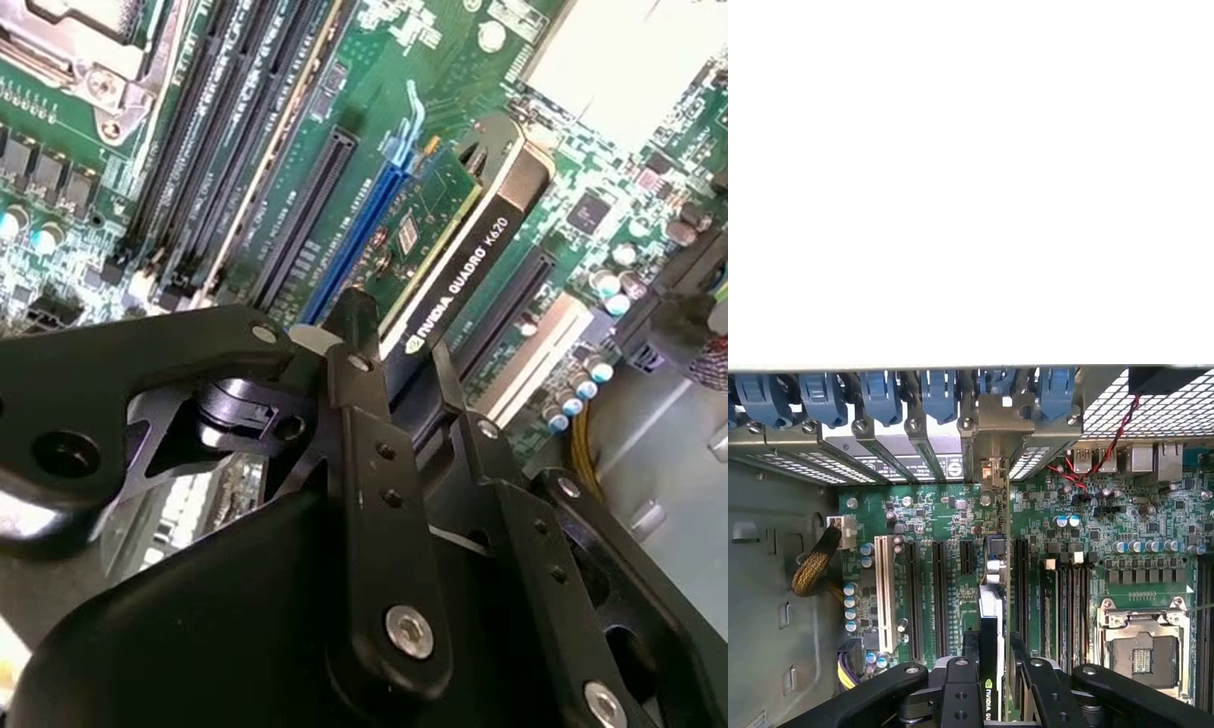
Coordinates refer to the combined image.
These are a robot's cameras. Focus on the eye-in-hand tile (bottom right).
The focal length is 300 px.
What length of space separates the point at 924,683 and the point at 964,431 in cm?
9.4

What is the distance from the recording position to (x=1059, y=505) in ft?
0.735

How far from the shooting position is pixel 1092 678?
10.3 cm

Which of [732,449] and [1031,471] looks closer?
[732,449]

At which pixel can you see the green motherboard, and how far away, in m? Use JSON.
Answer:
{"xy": [934, 515], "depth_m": 0.224}

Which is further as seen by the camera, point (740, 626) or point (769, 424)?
point (740, 626)

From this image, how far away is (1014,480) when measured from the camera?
0.706 feet

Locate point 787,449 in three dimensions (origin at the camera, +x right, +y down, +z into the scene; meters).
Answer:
(-0.075, -0.041, 0.120)

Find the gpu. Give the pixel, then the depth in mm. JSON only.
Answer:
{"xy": [991, 606], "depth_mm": 148}

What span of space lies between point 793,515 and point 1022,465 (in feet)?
0.452

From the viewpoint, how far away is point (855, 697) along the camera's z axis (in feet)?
0.284

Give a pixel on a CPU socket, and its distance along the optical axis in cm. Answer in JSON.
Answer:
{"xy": [1142, 648], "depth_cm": 23.2}

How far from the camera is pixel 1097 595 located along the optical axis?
230mm

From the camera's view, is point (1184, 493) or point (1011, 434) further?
point (1184, 493)

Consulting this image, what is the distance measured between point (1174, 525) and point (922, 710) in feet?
0.745

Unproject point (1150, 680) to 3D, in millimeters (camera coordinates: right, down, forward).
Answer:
(141, 104, 234)

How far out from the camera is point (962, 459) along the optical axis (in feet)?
0.515

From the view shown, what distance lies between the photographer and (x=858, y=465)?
0.525 ft

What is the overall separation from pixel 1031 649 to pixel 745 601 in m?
0.187

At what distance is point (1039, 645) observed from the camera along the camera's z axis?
0.231 m
